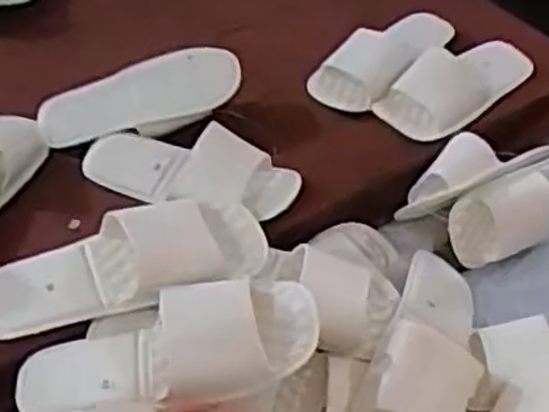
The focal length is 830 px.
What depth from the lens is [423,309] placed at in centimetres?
84.1

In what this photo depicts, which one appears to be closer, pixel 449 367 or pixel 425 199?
pixel 449 367

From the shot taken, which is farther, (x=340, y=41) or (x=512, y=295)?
(x=340, y=41)

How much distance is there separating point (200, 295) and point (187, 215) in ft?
0.344

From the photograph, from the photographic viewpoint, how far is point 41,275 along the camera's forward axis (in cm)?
81.7

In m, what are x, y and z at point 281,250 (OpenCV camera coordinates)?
(0.007, 0.047, 0.865)

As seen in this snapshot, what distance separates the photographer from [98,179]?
94.8 cm

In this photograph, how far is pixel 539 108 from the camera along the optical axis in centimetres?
102.6

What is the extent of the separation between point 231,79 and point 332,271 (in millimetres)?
259

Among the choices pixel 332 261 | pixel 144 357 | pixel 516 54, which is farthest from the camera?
pixel 516 54

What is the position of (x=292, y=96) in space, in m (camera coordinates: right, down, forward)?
(0.025, -0.138, 1.066)

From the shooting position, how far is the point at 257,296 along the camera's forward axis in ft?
2.534

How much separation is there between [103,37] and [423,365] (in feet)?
1.989

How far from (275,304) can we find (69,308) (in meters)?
0.200

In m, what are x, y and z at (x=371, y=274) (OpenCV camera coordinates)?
(0.103, 0.072, 0.862)

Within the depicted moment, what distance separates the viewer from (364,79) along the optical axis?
1022mm

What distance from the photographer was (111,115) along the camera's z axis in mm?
983

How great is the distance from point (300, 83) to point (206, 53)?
143 millimetres

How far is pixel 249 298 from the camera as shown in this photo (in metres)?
0.767

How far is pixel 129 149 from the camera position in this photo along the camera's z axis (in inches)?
37.72

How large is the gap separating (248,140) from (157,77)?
15.3 centimetres

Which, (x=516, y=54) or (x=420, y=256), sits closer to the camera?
(x=420, y=256)

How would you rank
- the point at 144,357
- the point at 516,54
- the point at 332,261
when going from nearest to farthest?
the point at 144,357
the point at 332,261
the point at 516,54
